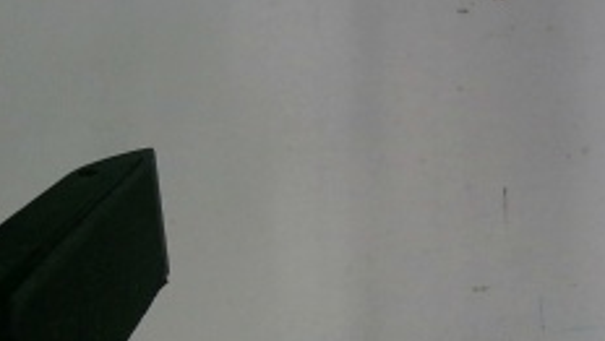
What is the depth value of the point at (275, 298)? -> 9.9 inches
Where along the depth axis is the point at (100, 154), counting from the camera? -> 10.1 inches
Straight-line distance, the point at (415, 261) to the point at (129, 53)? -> 6.1 inches
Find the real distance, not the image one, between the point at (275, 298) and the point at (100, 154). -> 3.8 inches
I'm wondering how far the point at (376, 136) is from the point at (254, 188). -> 2.3 inches
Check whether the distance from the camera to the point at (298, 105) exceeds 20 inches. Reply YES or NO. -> NO
